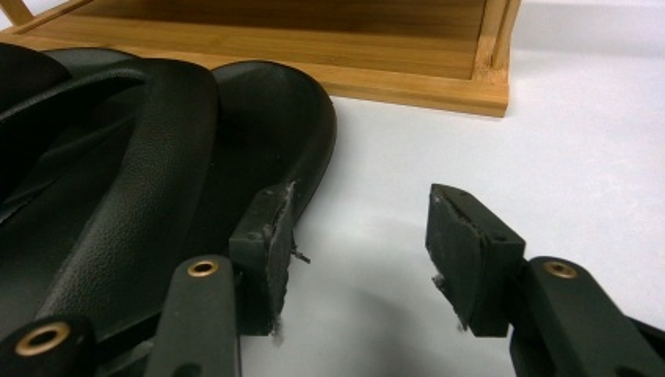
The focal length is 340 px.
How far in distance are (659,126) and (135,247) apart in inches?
9.30

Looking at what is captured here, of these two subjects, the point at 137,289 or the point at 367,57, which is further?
the point at 367,57

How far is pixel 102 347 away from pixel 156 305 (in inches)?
0.86

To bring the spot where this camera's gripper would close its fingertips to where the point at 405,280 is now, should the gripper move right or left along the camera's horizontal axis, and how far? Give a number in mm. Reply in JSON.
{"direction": "right", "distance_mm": 19}

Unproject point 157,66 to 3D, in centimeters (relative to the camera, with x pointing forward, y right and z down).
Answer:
(13.3, -6.8, -4.8)

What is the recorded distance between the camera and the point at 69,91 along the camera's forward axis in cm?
12.9

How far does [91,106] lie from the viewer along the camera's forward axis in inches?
5.39

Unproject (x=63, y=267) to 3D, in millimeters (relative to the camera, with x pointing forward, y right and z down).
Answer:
(82, -65, 19)

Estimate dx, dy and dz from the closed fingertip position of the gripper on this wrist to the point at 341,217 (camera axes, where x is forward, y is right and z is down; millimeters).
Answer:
(39, -5, 6)

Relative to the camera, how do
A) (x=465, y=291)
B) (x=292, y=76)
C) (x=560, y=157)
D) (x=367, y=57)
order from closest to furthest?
(x=465, y=291)
(x=560, y=157)
(x=292, y=76)
(x=367, y=57)

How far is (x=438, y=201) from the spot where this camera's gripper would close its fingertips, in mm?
28

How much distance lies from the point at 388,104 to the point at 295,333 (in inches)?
5.57

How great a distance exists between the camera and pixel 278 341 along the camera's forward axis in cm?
11.8

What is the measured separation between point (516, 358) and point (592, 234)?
96 millimetres

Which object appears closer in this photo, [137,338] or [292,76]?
[137,338]

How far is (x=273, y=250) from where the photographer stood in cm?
7.4

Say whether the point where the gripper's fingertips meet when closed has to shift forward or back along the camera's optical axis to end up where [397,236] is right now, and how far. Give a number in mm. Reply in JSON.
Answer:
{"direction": "forward", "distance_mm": 30}

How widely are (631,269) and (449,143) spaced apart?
3.52 inches

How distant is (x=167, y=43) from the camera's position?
0.290 m

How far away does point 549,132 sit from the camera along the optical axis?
0.576ft

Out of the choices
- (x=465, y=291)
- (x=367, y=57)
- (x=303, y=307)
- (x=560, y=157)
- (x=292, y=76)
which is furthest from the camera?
(x=367, y=57)

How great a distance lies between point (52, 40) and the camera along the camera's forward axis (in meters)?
0.311

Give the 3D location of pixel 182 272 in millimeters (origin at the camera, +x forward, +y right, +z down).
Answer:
(65, -29, 16)

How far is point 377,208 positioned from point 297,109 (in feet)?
0.221

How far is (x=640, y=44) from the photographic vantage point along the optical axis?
22.4 centimetres

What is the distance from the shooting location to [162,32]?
0.307m

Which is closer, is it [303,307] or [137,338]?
[137,338]
